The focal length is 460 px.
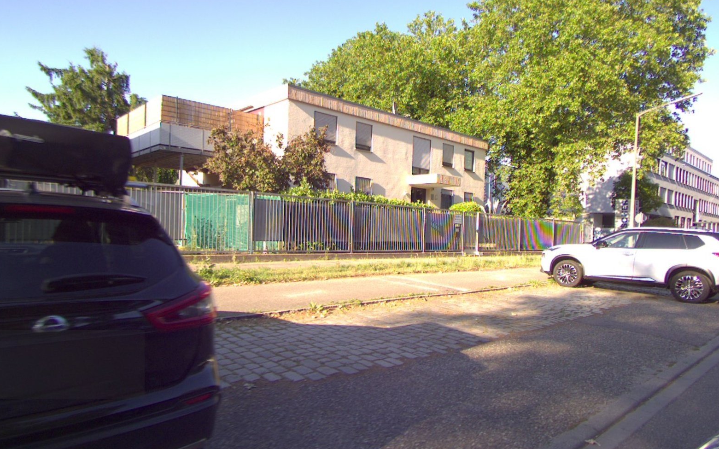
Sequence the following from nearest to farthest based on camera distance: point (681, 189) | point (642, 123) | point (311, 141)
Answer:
point (311, 141) < point (642, 123) < point (681, 189)

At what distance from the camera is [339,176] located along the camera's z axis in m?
22.8

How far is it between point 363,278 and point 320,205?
5433 millimetres

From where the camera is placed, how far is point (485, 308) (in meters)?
8.62

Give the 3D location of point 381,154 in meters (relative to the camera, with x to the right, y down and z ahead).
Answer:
(1.17, -3.61, 24.87)

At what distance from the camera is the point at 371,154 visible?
2428 cm

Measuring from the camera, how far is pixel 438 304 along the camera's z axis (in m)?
8.67

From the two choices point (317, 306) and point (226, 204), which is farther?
point (226, 204)

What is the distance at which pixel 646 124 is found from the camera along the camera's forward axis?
28.1 m

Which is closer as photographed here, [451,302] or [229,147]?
[451,302]

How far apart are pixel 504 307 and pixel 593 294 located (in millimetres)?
3540

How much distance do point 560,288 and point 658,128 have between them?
817 inches

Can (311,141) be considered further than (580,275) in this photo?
Yes

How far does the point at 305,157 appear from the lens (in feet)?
55.1

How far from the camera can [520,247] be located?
25.4 metres

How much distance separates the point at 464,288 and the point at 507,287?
1587mm

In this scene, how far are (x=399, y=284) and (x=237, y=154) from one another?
9936mm

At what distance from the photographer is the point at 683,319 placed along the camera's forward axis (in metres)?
8.45

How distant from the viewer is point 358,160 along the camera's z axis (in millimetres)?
23632

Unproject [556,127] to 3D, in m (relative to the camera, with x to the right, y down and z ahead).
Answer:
(12.62, -5.98, 30.59)

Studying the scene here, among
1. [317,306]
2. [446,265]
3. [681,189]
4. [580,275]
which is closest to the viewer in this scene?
[317,306]

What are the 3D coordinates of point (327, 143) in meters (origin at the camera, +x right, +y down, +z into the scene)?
(-1.29, -3.16, 18.51)

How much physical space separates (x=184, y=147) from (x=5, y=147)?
18137 millimetres
